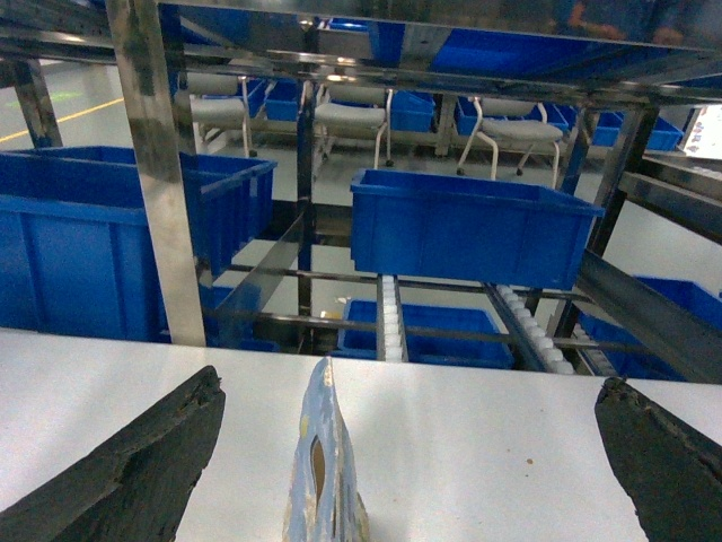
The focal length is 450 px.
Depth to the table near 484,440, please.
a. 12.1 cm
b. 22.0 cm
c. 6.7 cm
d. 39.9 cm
d.
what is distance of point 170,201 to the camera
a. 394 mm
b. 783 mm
a.
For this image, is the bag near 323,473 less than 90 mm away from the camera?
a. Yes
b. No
b.
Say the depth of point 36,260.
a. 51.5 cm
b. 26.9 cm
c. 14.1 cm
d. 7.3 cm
a.
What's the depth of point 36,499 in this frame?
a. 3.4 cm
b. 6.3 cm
b.
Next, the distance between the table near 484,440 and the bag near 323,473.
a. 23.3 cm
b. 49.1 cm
a.
